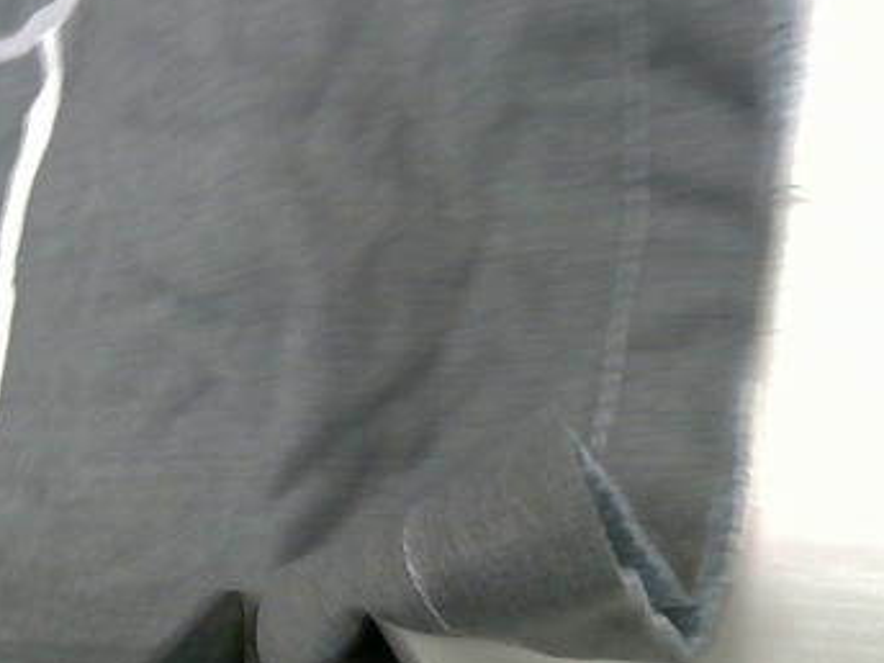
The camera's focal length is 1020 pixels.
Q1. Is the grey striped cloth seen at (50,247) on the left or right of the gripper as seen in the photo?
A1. Left for the grey striped cloth seen at (50,247).

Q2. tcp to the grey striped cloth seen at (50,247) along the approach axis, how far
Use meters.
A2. 0.100 m more.

